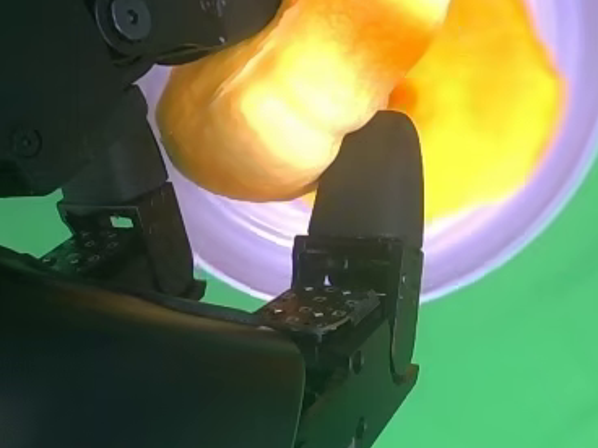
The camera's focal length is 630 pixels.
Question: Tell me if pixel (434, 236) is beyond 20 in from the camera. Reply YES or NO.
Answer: NO

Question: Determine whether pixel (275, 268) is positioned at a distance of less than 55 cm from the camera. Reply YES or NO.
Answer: YES

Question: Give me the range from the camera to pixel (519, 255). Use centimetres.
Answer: The depth is 29.0 cm.

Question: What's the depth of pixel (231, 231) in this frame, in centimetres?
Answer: 26.8 cm.

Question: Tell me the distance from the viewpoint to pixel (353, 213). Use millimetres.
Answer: About 114 mm from the camera.

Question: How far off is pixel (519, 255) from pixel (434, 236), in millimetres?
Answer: I'd say 51 mm.

